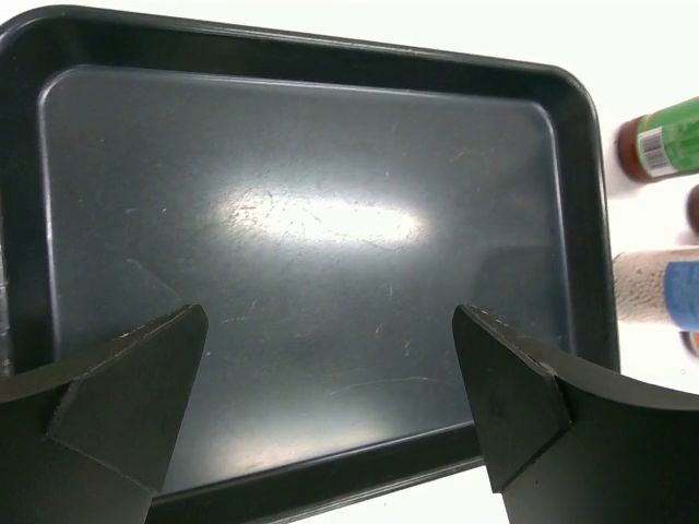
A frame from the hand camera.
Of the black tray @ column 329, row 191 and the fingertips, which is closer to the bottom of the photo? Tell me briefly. The fingertips are nearer the bottom of the photo than the black tray @ column 329, row 191.
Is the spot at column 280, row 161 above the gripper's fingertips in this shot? Yep.
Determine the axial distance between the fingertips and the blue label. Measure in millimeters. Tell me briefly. Looks like 81 millimeters.
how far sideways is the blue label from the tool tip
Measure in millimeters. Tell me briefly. 221 millimeters right to line up with the blue label.
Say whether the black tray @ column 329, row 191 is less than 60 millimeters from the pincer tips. nope
